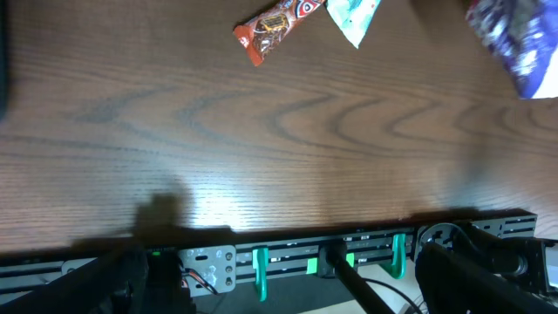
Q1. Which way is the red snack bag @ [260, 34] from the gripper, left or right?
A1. left

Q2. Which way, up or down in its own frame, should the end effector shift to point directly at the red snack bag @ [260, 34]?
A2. up

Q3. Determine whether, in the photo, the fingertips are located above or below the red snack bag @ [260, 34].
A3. below

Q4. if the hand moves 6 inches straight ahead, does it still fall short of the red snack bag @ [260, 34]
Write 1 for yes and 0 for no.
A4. 1

